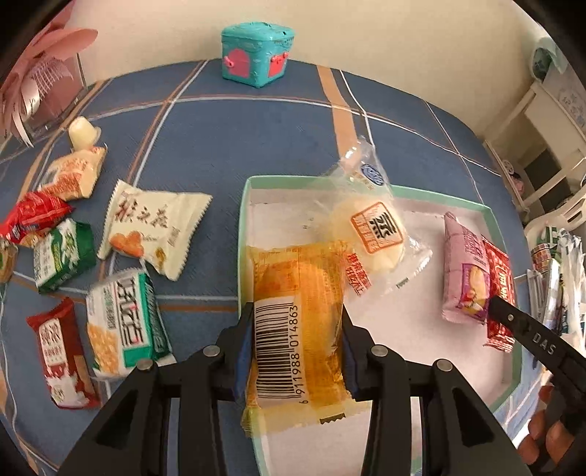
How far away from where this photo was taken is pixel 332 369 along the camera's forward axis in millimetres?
89

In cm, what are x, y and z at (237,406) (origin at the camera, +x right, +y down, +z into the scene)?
(-3.5, 10.0, 11.7)

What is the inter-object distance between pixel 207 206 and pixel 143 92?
24.7cm

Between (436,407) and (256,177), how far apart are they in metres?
0.158

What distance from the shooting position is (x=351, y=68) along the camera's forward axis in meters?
0.303

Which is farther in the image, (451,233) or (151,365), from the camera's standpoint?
(451,233)

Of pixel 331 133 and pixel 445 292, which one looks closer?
pixel 445 292

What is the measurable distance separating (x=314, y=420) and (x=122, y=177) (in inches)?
9.24

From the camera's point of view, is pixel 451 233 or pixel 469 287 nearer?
pixel 469 287

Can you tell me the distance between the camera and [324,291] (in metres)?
0.105

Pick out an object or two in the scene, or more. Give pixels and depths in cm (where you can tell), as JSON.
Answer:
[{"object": "orange pack", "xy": [297, 330], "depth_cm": 9.6}, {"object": "tray", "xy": [245, 234]}, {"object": "clear-wrapped bun", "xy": [374, 234]}, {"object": "blue cloth", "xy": [256, 136], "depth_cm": 19.7}]

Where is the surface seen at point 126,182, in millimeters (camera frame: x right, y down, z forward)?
(-149, -62, 157)

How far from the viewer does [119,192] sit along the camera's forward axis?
14.0 cm

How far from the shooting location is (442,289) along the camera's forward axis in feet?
0.572

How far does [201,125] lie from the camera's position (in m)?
0.192

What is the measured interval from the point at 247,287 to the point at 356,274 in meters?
0.067

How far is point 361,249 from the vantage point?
13.1cm

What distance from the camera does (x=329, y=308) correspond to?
0.101m
